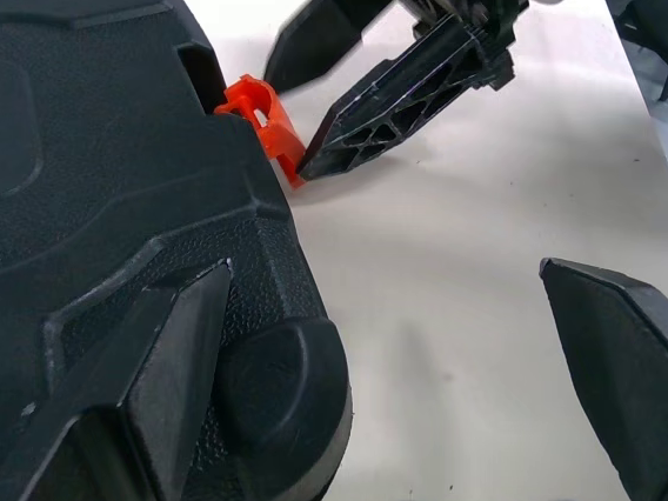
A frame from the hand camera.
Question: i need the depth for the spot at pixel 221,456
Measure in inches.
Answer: 3.4 in

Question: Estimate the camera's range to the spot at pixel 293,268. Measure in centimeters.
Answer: 10.8 cm

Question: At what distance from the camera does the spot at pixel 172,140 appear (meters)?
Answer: 0.126 m

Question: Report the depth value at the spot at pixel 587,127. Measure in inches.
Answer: 9.1 in

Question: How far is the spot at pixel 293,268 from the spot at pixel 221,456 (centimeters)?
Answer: 4.2 cm

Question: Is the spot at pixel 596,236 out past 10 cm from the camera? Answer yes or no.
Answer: yes

